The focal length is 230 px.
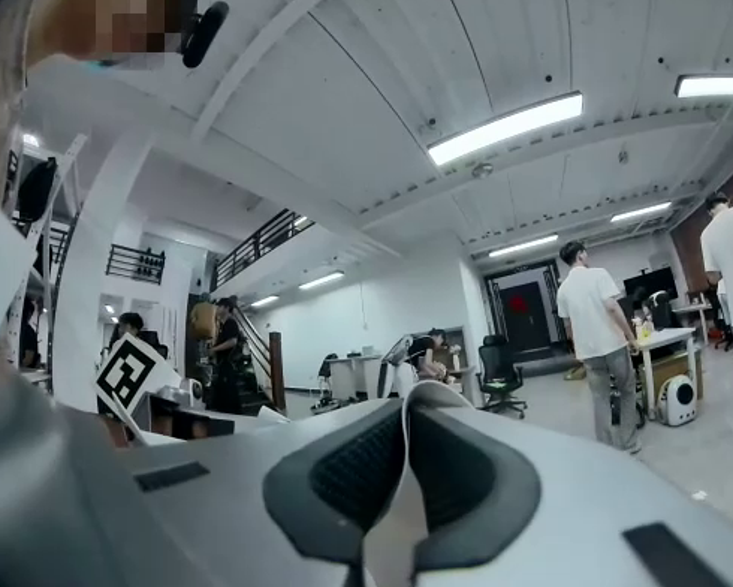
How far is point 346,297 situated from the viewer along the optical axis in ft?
15.476

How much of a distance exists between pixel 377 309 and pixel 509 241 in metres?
2.743

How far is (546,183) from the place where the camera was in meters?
2.241

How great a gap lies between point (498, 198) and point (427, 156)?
4.540 feet

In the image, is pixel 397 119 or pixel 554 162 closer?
pixel 397 119

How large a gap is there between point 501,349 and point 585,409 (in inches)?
56.31

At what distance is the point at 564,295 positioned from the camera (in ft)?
4.224

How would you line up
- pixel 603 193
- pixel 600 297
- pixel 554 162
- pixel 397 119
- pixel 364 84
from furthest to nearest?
pixel 603 193 → pixel 554 162 → pixel 397 119 → pixel 364 84 → pixel 600 297

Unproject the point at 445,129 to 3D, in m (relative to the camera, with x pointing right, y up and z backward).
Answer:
(0.654, 1.494, -1.687)

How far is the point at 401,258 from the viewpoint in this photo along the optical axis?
158.82 inches

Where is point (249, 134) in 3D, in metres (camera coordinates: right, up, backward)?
(-1.071, 1.352, -1.673)

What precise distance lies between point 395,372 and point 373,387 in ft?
4.163

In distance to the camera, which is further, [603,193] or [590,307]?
[603,193]

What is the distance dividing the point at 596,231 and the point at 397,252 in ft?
13.005

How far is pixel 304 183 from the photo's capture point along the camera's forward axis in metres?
2.359

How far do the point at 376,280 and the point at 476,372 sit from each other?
2.407 metres

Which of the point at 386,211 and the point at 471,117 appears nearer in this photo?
the point at 471,117

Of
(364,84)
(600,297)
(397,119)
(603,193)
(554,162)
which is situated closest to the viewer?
(600,297)

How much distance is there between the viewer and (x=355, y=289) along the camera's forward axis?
4.596 m

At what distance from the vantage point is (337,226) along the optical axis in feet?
9.301

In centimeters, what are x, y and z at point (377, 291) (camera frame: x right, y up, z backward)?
(20.6, 4.2, -424.3)

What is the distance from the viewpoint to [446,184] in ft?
7.314

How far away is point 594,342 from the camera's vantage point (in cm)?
105.5
